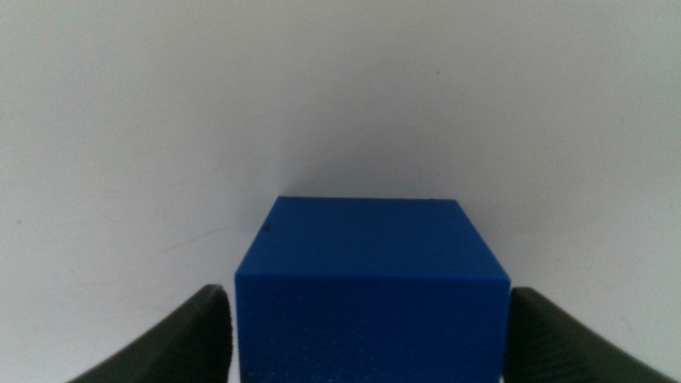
Pixel [501, 344] sits 10.1 centimetres from the camera.
Seen from the camera, pixel [126, 85] lies at a depth of 14.7 centimetres.
Of pixel [514, 104] and pixel [282, 244], the one sitting further away is pixel [514, 104].
Pixel [270, 101] sits 14.6 centimetres from the camera.
The photo places pixel [406, 139] at a depth of 14.7 centimetres.
